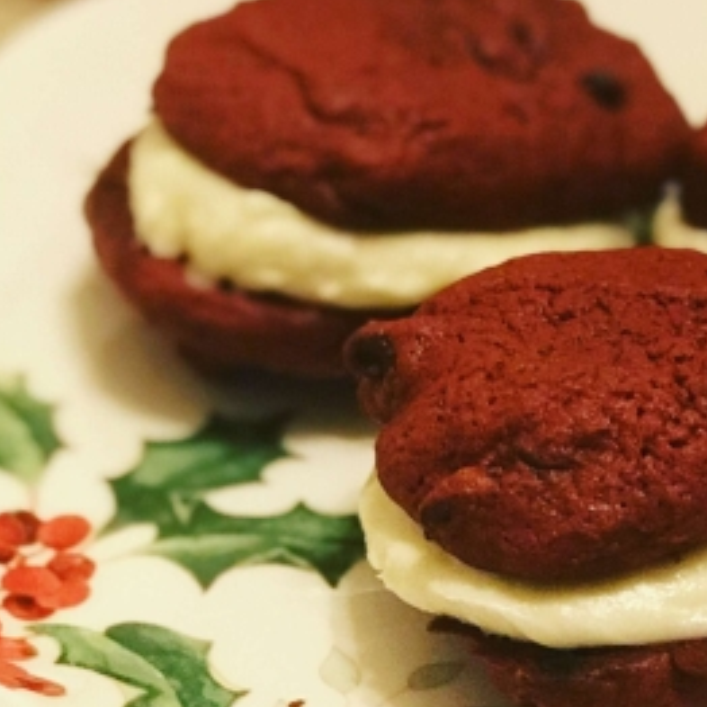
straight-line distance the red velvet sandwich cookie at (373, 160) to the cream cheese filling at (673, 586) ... 7.6 cm
